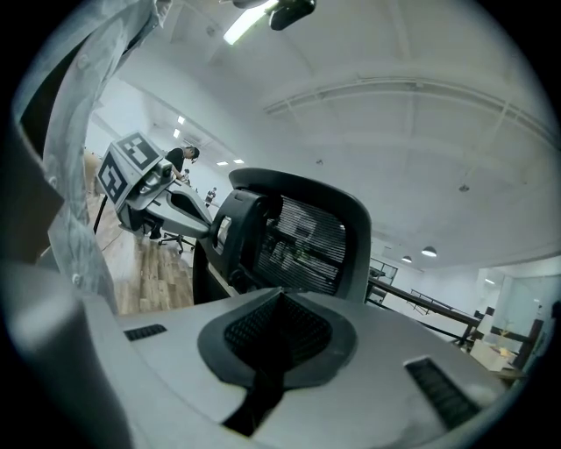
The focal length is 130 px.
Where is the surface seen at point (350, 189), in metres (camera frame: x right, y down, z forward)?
(2.332, -1.116, 4.181)

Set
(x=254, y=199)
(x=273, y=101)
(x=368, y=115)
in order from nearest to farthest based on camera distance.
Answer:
(x=254, y=199), (x=368, y=115), (x=273, y=101)

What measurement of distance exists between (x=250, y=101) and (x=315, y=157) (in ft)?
7.26

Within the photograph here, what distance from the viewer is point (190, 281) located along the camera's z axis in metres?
1.36

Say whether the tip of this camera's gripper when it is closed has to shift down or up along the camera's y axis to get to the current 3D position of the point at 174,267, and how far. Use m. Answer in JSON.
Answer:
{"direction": "down", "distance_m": 0.546}

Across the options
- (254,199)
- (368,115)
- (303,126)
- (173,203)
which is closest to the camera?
(254,199)

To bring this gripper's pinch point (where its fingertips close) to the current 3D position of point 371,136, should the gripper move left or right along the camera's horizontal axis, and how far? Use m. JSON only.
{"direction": "right", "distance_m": 1.806}

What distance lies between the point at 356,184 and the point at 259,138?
3.12 meters

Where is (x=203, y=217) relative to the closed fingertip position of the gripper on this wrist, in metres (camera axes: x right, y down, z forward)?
(-0.124, -0.062, 0.094)

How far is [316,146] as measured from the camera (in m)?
3.09

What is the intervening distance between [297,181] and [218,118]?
2780 millimetres

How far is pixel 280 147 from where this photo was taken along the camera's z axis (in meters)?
3.03

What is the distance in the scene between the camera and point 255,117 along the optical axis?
233.1 cm

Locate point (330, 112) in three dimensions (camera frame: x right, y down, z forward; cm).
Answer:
(91.7, -211.2, 202.6)

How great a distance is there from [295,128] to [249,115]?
113.2 centimetres

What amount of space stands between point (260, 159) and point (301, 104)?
1.42 meters

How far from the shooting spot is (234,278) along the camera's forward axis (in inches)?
5.76

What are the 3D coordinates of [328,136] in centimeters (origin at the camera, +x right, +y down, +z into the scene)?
(104.7, -196.4, 261.5)

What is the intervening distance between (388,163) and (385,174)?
0.40m

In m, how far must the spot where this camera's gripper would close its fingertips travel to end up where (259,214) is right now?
0.08

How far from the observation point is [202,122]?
172.1cm

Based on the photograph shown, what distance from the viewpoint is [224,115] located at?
1928 mm

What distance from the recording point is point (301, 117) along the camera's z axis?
2398mm

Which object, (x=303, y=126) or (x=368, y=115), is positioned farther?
(x=303, y=126)

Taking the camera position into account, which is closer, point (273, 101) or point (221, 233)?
point (221, 233)

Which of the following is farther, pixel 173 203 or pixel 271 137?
pixel 271 137

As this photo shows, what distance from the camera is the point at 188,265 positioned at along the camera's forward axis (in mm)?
1646
